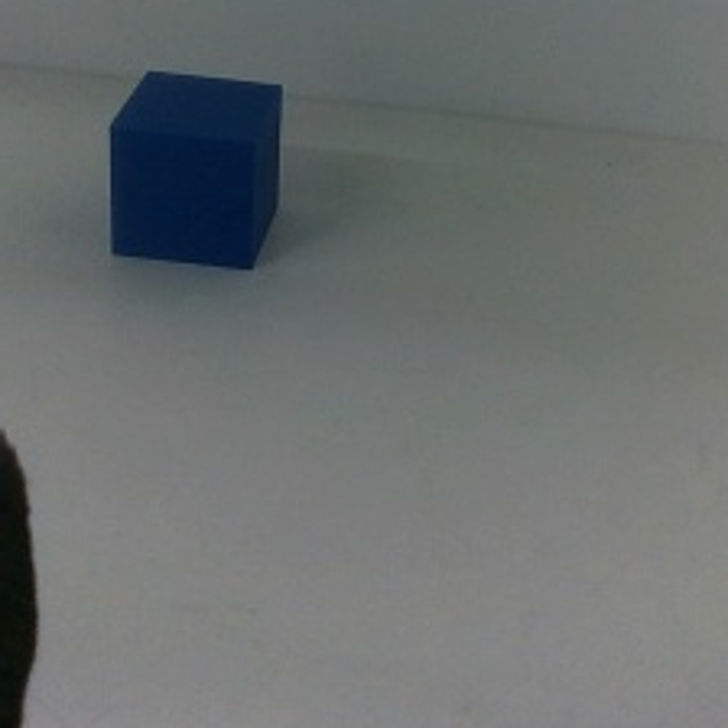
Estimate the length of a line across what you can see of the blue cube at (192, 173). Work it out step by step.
Actual span: about 6.7 cm
Opposite edges: (183, 261), (203, 81)
Span in the image = sqrt((203 - 183)^2 + (261 - 81)^2) = 181 px
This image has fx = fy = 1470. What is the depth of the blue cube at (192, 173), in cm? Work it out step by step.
Distance from the camera = focal length * actual span / span in the image = 1470 * 6.7 / 181 = 54.4 cm
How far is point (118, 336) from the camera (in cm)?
47.4
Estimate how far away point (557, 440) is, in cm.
43.9
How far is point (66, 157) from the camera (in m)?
0.59
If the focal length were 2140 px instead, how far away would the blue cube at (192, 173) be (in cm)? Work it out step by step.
Distance from the camera = focal length * actual span / span in the image = 2140 * 6.7 / 181 = 79.2 cm
